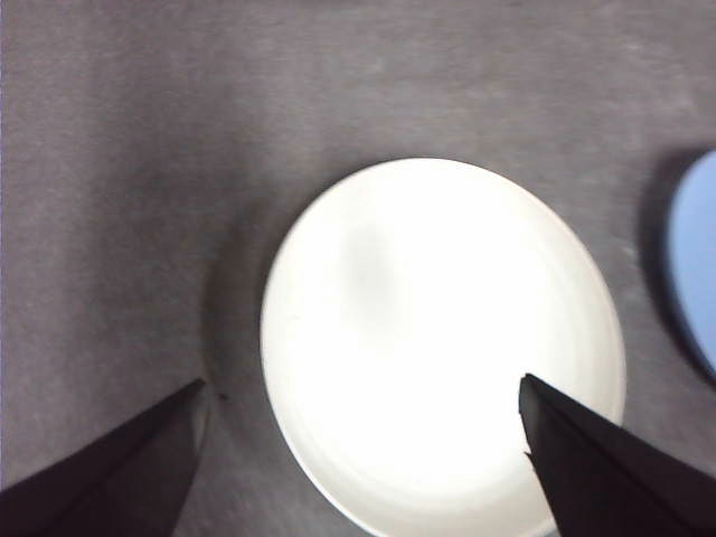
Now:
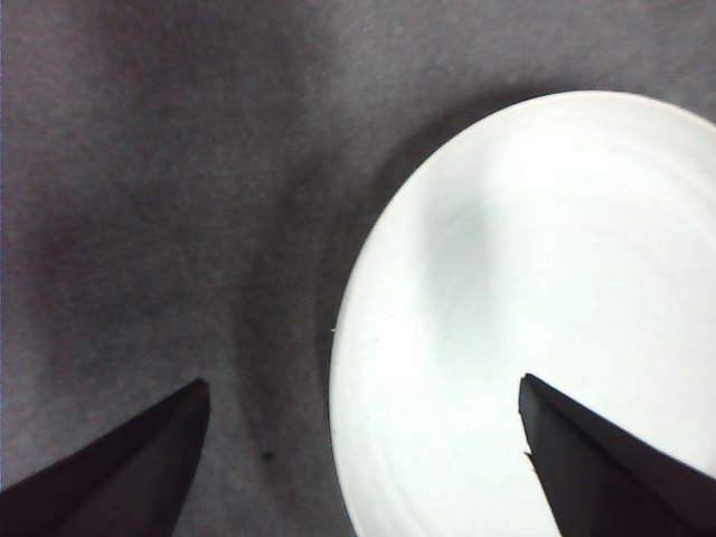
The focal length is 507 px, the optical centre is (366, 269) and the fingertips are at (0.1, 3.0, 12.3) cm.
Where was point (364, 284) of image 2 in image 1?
[283, 275]
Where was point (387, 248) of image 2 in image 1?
[299, 254]
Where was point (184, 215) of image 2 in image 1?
[167, 238]
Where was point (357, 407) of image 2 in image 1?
[283, 369]
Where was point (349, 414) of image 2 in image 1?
[277, 374]
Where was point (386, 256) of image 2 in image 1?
[298, 259]
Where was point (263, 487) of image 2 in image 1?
[220, 418]
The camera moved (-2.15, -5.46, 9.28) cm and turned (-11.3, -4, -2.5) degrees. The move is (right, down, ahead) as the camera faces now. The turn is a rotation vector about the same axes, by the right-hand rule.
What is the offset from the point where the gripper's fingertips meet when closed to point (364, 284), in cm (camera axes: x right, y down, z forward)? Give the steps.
Match in image 1: (283, 275)
Lens distortion: small
With the camera's turn undone = (283, 275) rotated by (11.3, 4, 2.5) degrees = (320, 171)
Shift in y = 171 − 284 = -113 px
Pixels from centre = 171 − 269 = -98 px
Depth = (focal length × move down − pixels from centre × move ahead) / shift = (507 × (-5.46) − (-98) × 9.28) / (-113) = (-2768.22 − (-909.44)) / (-113) = -1858.78 / (-113) = 16.4 cm
Right of the camera = (x − centre x) × depth / focal length = (364 − 366) × 16.4 / 507 = -0.1 cm
Down from the camera = (y − centre y) × depth / focal length = (284 − 269) × 16.4 / 507 = 0.5 cm
From the fingertips = (right, down, depth) − fingertips = (-0.1, 0.5, 16.4) − (0.1, 3.0, 12.3) = (-0.2, -2.5, 4.1) cm
Is that point where the fingertips would close? no
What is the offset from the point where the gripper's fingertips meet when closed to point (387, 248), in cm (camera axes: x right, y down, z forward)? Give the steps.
Match in image 1: (299, 254)
Lens distortion: small
With the camera's turn undone = (299, 254) rotated by (11.3, 4, 2.5) degrees = (337, 150)
Shift in y = 150 − 248 = -98 px
Pixels from centre = 150 − 269 = -119 px
Depth = (focal length × move down − pixels from centre × move ahead) / shift = (507 × (-5.46) − (-119) × 9.28) / (-98) = (-2768.22 − (-1104.32)) / (-98) = -1663.9 / (-98) = 17.0 cm
Right of the camera = (x − centre x) × depth / focal length = (387 − 366) × 17.0 / 507 = 0.7 cm
Down from the camera = (y − centre y) × depth / focal length = (248 − 269) × 17.0 / 507 = -0.7 cm
From the fingertips = (right, down, depth) − fingertips = (0.7, -0.7, 17.0) − (0.1, 3.0, 12.3) = (0.6, -3.7, 4.7) cm
Is that point where the fingertips would close? no
